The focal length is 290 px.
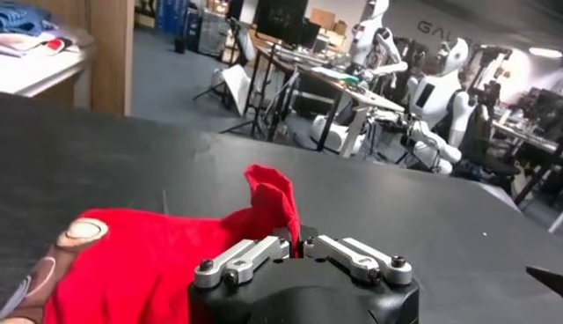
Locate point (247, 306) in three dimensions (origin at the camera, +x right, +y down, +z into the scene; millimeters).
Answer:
(-16, 68, 137)

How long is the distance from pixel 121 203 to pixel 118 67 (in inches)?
29.31

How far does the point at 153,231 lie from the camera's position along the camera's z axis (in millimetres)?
277

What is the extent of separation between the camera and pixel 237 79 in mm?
3241

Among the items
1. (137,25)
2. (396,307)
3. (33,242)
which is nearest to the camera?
(396,307)

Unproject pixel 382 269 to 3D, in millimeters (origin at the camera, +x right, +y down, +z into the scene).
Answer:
(57, 61, 163)

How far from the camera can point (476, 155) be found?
2645 millimetres

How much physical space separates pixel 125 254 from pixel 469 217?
0.648 m

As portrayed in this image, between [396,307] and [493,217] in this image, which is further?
[493,217]

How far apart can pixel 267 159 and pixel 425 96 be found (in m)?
1.742

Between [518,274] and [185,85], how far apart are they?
374.2cm

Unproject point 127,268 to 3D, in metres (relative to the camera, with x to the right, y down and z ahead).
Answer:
(-0.126, 0.087, 0.234)

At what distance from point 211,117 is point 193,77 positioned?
1469mm

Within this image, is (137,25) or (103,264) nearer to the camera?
(103,264)

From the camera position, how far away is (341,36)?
22.107ft

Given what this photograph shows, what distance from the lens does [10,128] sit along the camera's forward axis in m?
0.406

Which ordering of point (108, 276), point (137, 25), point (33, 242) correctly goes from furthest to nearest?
point (137, 25) > point (33, 242) > point (108, 276)

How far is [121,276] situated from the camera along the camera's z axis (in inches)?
8.92

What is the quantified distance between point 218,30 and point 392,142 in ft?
13.082

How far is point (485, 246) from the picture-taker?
0.520 meters

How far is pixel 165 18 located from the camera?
6368 mm

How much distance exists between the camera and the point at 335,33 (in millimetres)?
6629

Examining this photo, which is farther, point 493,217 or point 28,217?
point 493,217
